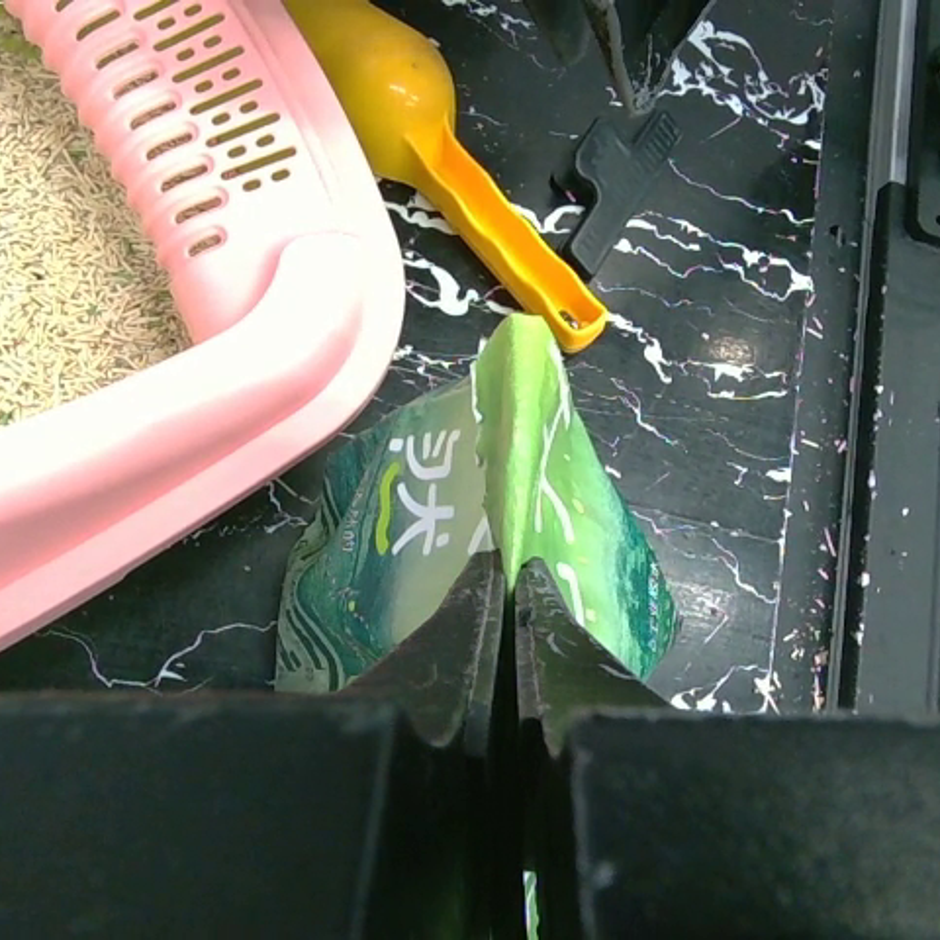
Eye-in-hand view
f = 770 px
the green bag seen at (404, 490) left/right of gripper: left
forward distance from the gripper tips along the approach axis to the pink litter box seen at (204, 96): 171 mm
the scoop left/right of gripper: left
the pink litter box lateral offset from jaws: left: 101 mm
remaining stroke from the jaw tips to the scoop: 254 mm
